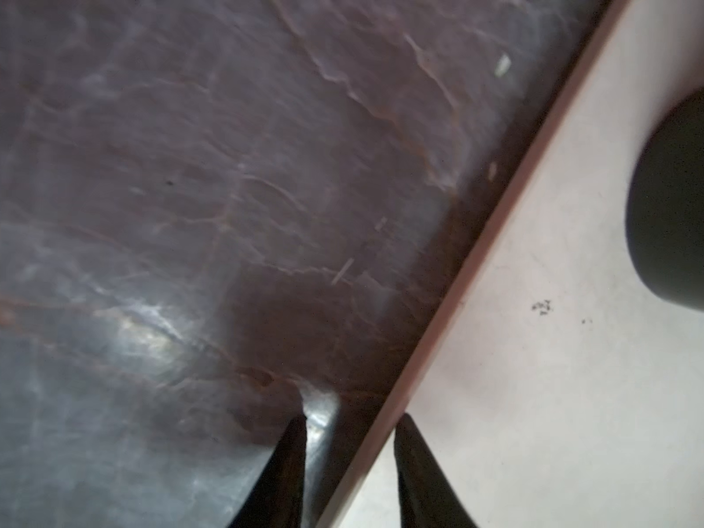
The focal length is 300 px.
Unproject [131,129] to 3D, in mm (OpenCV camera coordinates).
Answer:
(-54, -31, 72)

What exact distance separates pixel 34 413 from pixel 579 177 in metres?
0.176

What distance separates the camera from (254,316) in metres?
0.088

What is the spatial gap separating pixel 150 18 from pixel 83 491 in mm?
120

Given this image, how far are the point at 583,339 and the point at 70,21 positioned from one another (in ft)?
0.586

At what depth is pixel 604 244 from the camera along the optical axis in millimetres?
110

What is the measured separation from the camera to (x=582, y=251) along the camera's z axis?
108mm

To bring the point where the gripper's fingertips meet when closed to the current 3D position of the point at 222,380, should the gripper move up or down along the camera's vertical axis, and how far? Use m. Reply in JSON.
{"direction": "up", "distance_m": 0.018}

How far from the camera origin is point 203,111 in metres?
0.075

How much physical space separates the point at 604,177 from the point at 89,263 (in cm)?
16.0

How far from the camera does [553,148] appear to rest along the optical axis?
97 millimetres

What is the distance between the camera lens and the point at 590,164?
0.102 metres

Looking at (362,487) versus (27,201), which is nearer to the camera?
(27,201)

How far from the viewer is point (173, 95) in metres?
0.073

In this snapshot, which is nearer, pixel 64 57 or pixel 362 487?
pixel 64 57

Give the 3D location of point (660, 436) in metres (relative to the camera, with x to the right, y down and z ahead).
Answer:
(0.142, 0.074, 0.138)

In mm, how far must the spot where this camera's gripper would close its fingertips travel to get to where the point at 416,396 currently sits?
26

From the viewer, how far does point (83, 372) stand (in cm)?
7.9

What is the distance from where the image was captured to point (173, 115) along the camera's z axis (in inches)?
2.90

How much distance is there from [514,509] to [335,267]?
0.125 meters

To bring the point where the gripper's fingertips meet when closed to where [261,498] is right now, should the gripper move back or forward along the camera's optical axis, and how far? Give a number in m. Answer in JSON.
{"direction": "back", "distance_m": 0.031}

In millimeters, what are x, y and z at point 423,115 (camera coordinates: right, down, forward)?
(21, -41, 88)

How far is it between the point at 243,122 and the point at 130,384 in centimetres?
7.4

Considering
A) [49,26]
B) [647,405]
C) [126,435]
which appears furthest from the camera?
[647,405]

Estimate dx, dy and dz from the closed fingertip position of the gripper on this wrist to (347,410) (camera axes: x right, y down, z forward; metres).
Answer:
(0.000, -0.004, 0.006)

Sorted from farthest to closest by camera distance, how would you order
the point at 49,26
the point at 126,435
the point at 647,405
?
the point at 647,405 > the point at 126,435 > the point at 49,26

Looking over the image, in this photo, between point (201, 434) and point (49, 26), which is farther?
point (201, 434)
